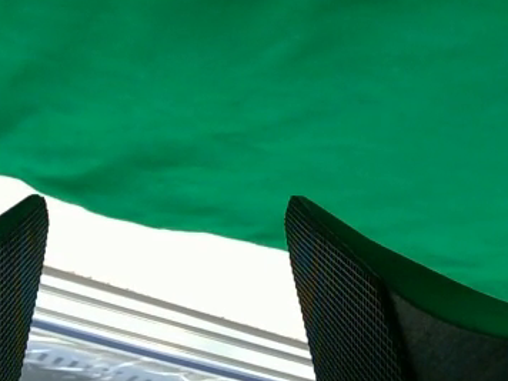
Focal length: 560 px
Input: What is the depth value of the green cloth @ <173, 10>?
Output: 6.6 inches.
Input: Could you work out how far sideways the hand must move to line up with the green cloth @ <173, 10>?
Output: 0.1 inches to the right.
